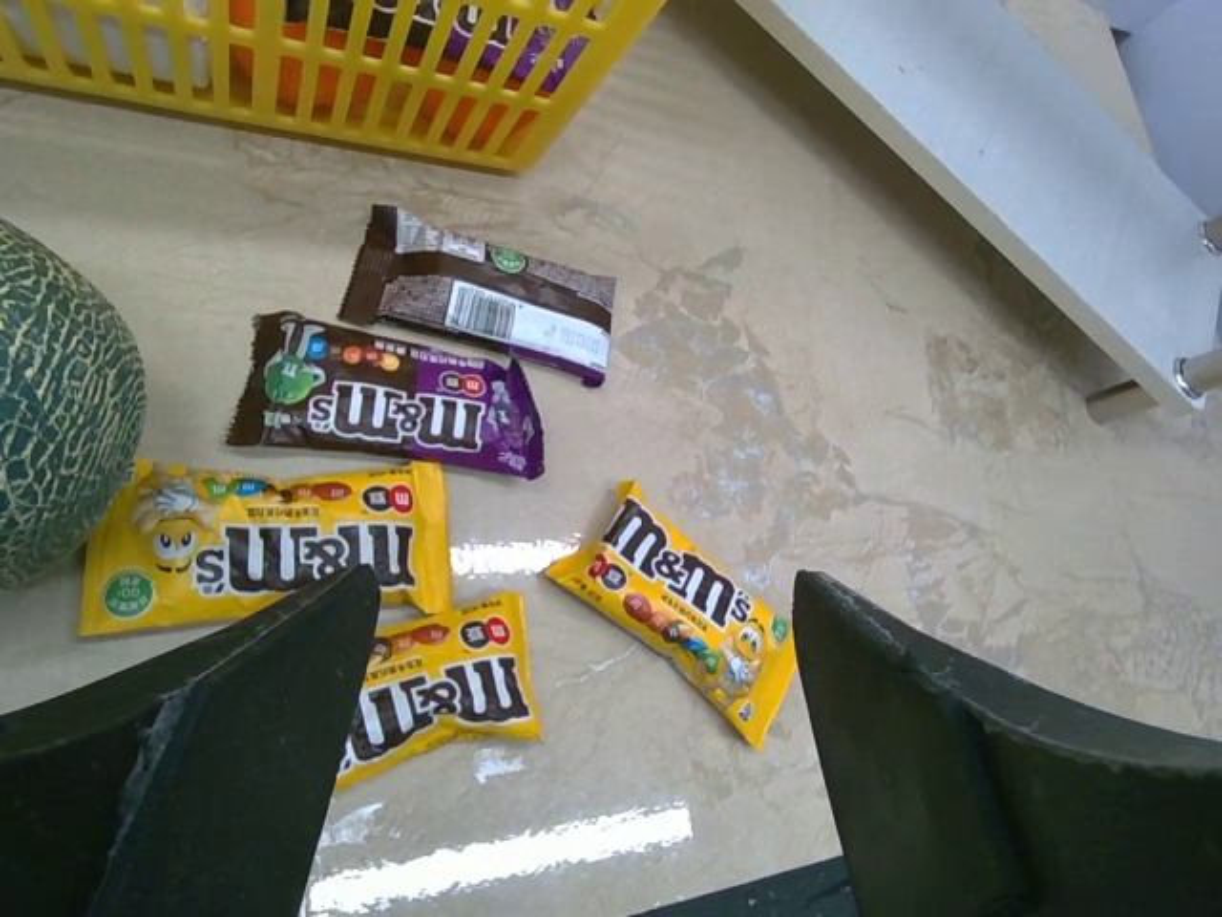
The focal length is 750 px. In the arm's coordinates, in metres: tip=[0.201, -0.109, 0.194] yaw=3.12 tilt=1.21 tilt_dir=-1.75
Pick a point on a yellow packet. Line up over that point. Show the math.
Yellow packet: pixel (193, 545)
Where the gripper would land: (434, 655)
Offset right in the picture ≈ -0.089 m
Offset up in the picture ≈ 0.035 m
Picture right, in the arm's axes = (cos(yaw), sin(yaw)) = (cos(3.12), sin(3.12)) = (-1.000, 0.022)
Picture up, in the arm's axes = (-sin(yaw), cos(yaw)) = (-0.022, -1.000)
Move = offset right × picture right + offset up × picture up = -0.089 × (-1.000, 0.022) + 0.035 × (-0.022, -1.000) = (0.088, -0.037) m
Goal = tip + move = (0.201, -0.109) + (0.088, -0.037) = (0.289, -0.146) m
Distance to move = √(0.088² + (-0.037)²) = 0.095 m
Already lined up (within 0.02 m)? 0.095 ≥ 0.02, so no
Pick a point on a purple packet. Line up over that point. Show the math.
Purple packet: pixel (329, 386)
Where the gripper would land: (434, 655)
Offset right in the picture ≈ -0.051 m
Offset up in the picture ≈ 0.106 m
Picture right, in the arm's axes = (cos(yaw), sin(yaw)) = (cos(3.12), sin(3.12)) = (-1.000, 0.022)
Picture up, in the arm's axes = (-sin(yaw), cos(yaw)) = (-0.022, -1.000)
Move = offset right × picture right + offset up × picture up = -0.051 × (-1.000, 0.022) + 0.106 × (-0.022, -1.000) = (0.049, -0.107) m
Goal = tip + move = (0.201, -0.109) + (0.049, -0.107) = (0.250, -0.216) m
Distance to move = √(0.049² + (-0.107)²) = 0.118 m
Already lined up (within 0.02 m)? 0.118 ≥ 0.02, so no
